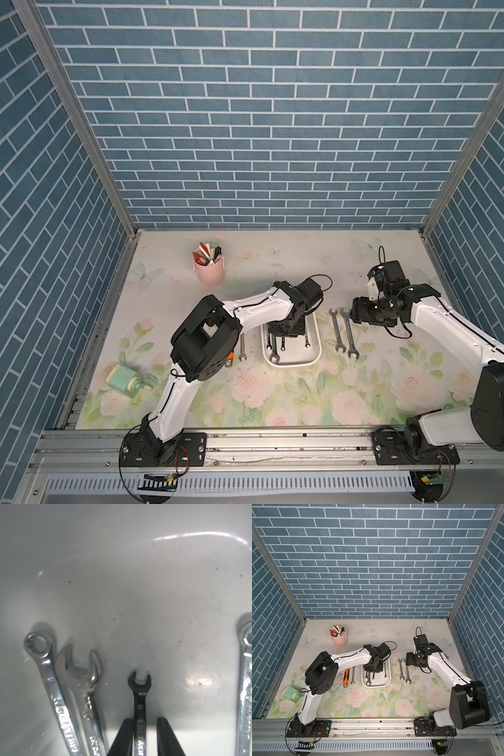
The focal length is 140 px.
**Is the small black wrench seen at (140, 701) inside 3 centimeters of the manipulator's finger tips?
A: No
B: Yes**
B

